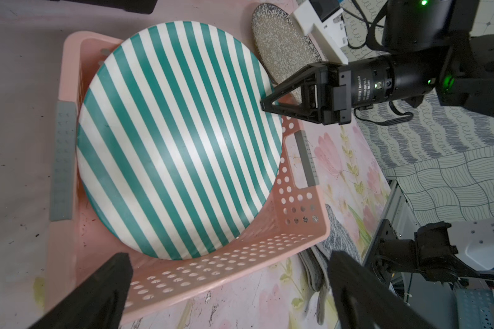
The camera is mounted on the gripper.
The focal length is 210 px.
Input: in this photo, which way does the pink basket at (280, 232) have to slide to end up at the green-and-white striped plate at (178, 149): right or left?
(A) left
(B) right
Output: (A) left
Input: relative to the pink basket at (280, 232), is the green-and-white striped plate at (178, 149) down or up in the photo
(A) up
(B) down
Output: (A) up
